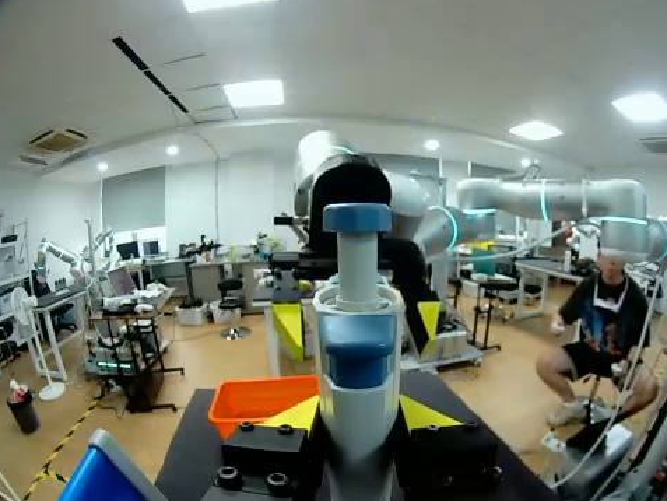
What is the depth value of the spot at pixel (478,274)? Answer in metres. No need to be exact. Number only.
2.5
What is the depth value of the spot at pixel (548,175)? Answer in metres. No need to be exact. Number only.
5.3
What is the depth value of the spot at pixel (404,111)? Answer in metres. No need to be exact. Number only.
3.5
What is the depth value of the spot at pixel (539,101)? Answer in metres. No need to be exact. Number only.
2.5
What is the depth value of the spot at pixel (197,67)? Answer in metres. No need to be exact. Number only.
2.1
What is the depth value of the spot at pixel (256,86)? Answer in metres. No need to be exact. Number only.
2.6
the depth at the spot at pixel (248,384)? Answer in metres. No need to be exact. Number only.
0.6
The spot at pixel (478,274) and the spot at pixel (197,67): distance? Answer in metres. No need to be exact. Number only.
3.2
